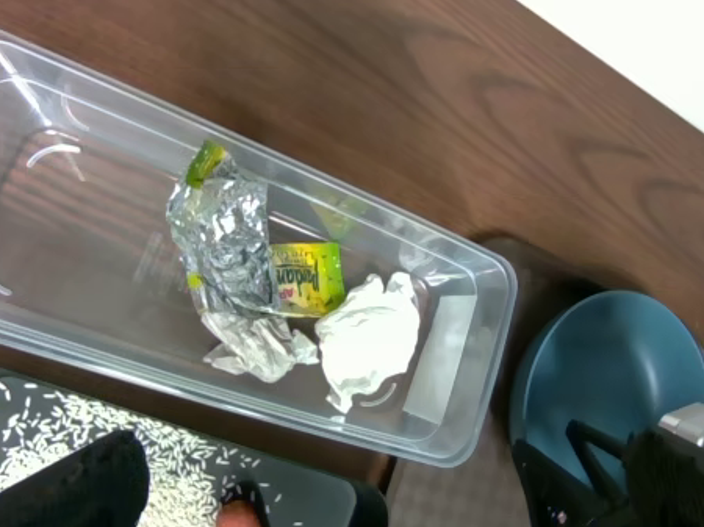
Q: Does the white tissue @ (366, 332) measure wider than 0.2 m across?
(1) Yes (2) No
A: 2
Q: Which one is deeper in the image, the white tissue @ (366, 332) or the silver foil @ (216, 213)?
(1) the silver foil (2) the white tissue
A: 2
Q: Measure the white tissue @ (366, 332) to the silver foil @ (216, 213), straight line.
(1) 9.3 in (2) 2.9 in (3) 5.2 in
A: 3
